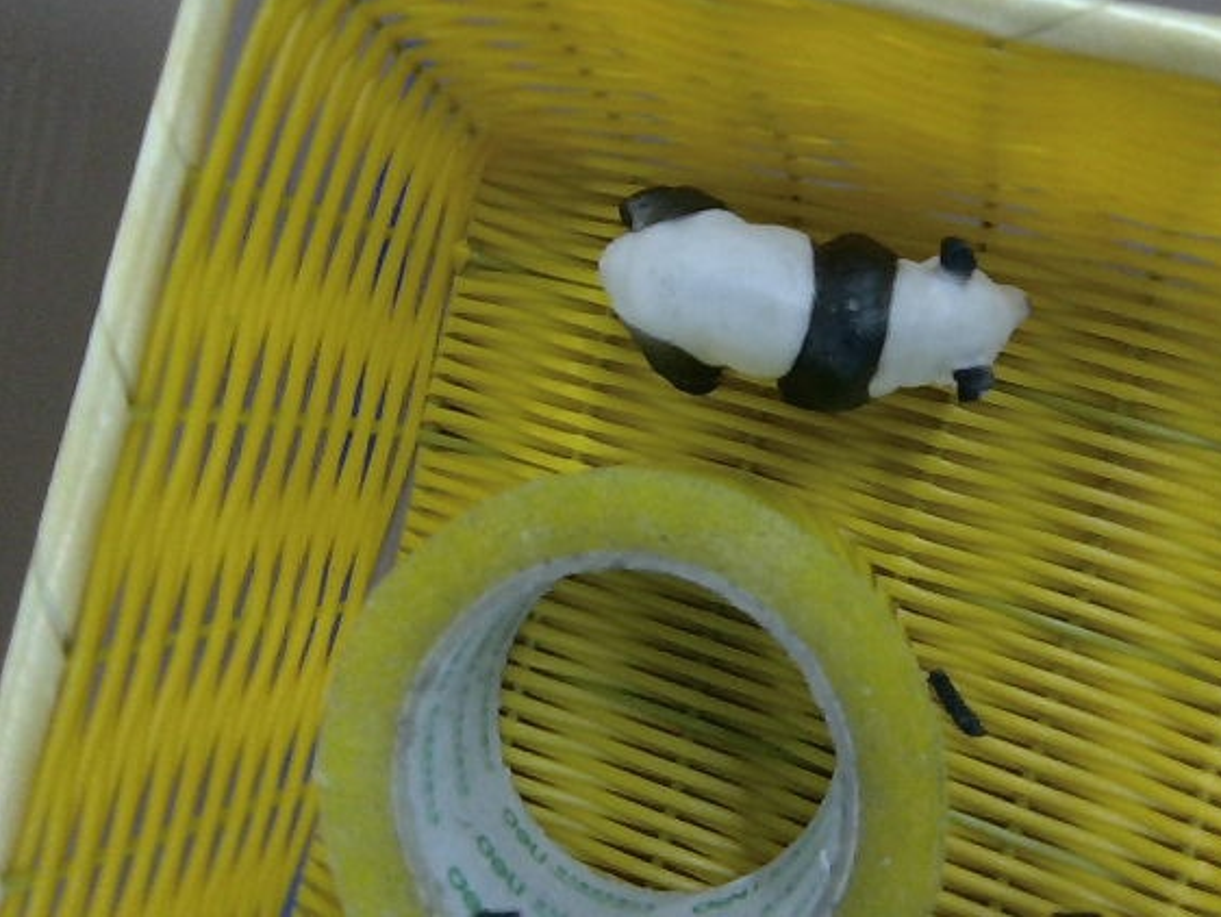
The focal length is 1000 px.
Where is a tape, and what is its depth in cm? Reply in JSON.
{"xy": [411, 737], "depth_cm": 19.6}
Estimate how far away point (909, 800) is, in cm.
17.3
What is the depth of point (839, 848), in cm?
17.9
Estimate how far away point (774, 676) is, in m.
0.23
